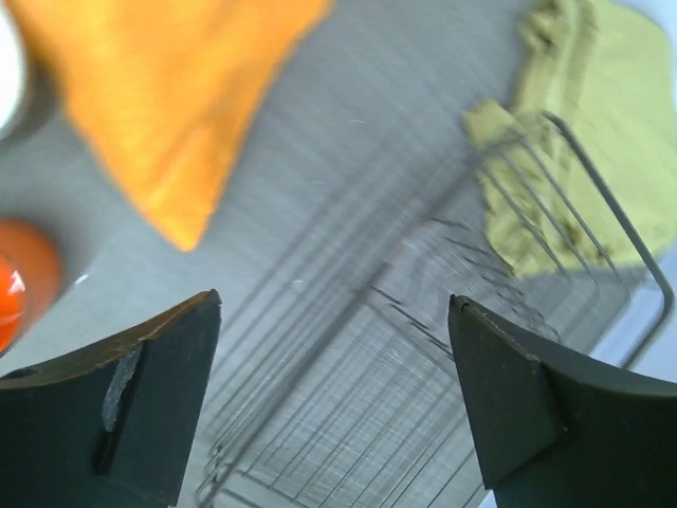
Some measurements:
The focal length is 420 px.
The z-distance from the camera to point (486,67) is 39.9 cm.
As for point (446,229) and point (203,191), the farther away is point (446,229).
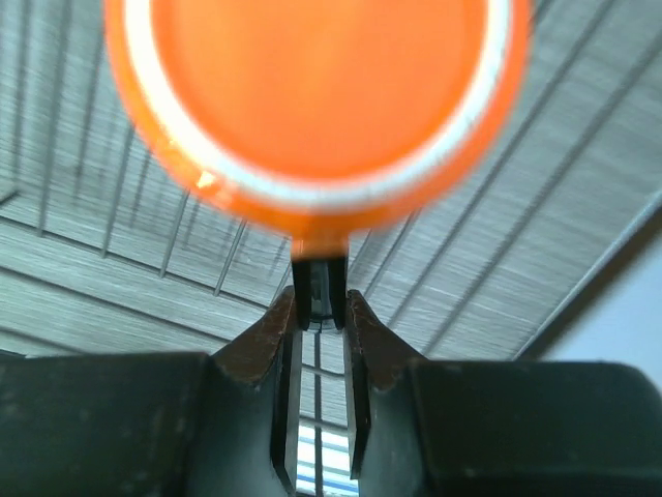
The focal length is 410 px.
The z-distance from the camera to point (144,284) is 24.3 cm.
As for point (459,38) and point (469,307), the farther away is point (469,307).
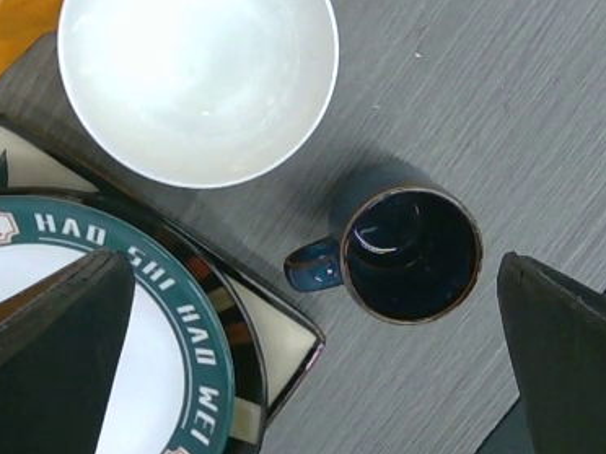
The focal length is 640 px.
The z-distance from the camera to point (364,77) is 33.6 cm.
As for point (601,336) and point (359,87), the farther away is point (359,87).
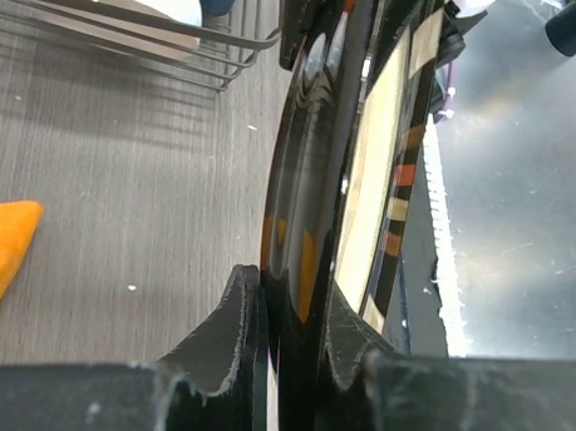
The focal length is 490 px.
The z-distance from the camera to point (345,15) is 10.7 cm.
As for point (101,154) and point (336,333), the farther away is point (101,154).
